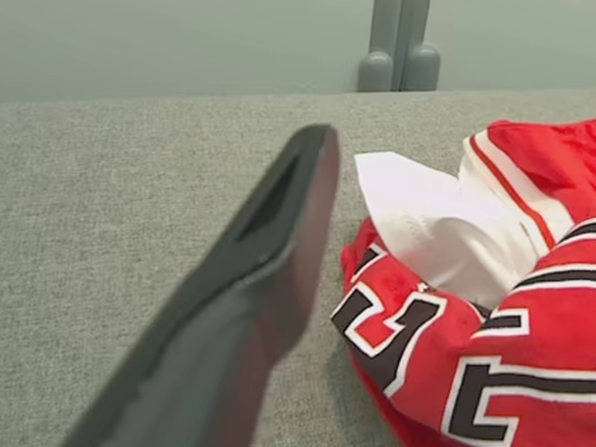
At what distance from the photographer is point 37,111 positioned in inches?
14.50

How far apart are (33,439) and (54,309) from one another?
0.05 metres

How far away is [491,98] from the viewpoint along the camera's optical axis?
0.40 m

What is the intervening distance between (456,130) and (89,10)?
37.2 centimetres

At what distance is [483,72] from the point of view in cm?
74.4

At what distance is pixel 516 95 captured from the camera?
408 mm

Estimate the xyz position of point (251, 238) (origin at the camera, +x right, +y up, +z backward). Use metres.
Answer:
(-0.005, -0.002, -0.090)

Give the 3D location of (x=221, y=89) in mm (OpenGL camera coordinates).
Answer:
(-73, 131, -687)

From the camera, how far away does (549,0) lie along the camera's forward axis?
69.2 cm

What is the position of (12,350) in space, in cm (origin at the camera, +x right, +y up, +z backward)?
(-9.0, -3.9, -25.2)

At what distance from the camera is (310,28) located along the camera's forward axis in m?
0.67

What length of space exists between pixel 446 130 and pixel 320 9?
33.6 centimetres

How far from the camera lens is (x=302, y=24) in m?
0.66

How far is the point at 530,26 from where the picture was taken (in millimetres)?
711

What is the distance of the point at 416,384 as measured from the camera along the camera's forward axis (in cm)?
21.3
